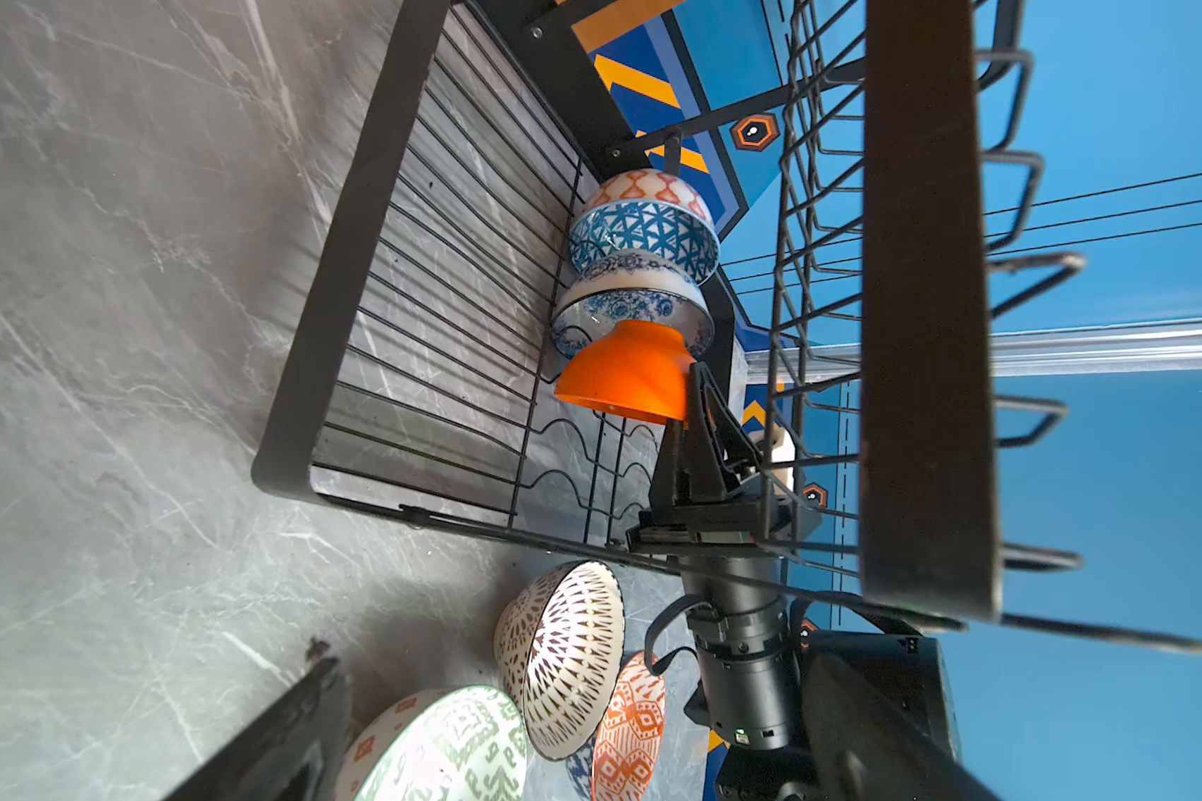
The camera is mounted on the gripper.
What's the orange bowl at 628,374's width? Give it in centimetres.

~7.1 cm.

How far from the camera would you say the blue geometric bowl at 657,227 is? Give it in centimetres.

~32.7 cm.

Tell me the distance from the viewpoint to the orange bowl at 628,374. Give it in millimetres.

~284 mm.

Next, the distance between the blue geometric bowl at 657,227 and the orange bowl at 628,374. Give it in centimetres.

~11.0 cm.

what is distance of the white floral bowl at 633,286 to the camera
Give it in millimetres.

~299 mm.

